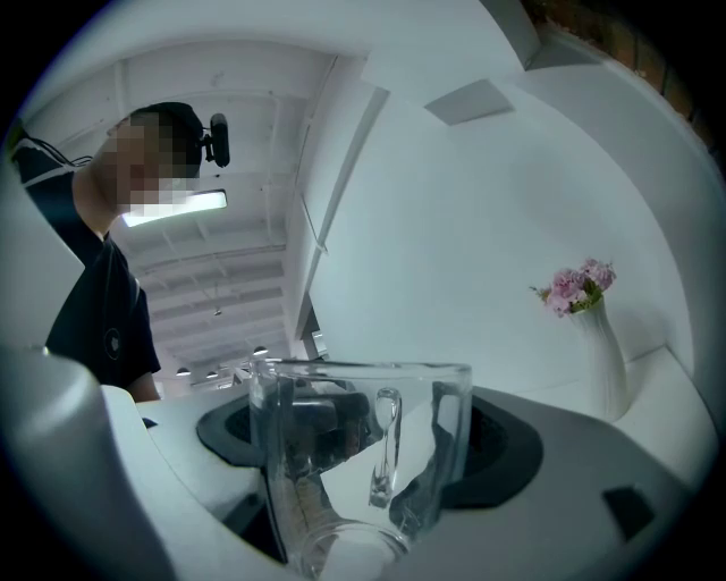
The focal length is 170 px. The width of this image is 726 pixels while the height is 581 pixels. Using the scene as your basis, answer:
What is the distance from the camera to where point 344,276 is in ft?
4.383

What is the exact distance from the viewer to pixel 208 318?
12.438ft

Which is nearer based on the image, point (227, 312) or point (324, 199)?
point (324, 199)

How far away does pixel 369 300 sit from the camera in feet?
3.560

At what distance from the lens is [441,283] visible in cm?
62.5

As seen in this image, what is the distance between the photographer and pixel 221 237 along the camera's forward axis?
7.432 ft

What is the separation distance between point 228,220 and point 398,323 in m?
2.891

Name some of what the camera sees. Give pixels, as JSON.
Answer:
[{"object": "cup", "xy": [357, 454]}]

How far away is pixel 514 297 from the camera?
16.06 inches

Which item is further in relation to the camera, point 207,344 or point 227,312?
point 207,344

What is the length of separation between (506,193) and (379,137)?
0.713 meters

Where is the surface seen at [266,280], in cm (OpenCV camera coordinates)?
(-235.9, -29.3, 384.2)

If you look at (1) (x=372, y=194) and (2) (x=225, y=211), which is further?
(2) (x=225, y=211)

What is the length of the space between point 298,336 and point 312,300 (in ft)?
9.176

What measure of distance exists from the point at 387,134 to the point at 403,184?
0.307 meters

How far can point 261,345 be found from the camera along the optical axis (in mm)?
5858

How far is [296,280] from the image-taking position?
2.635 meters

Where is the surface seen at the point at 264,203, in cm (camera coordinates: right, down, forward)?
(-147.3, -133.9, 220.1)
